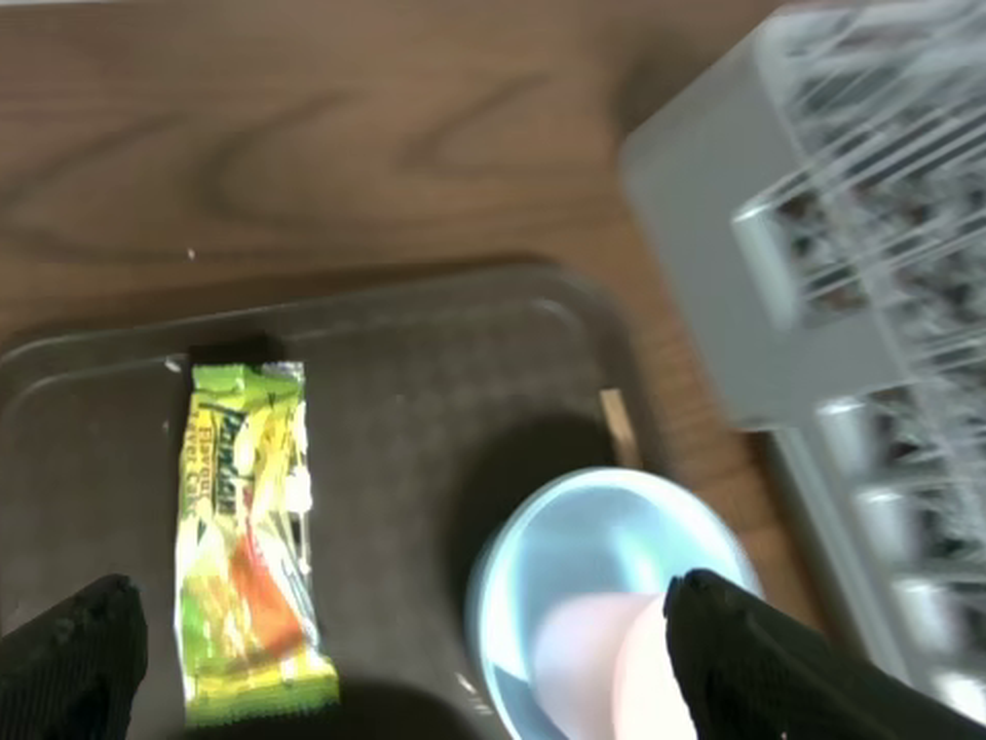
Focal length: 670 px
For a straight-on approach to the pink cup, what lateral and vertical repositioning does the gripper need first in inches?
2.6 inches right, 4.2 inches down
What's the remaining forward stroke to the blue plate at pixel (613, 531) in inches?
6.4 inches
In the left-right direction, how far is the blue plate from the fingers in inches?
3.7 inches right
Robot, how far forward along the gripper's pointing direction is the pink cup from your fingertips in inches?
3.0 inches
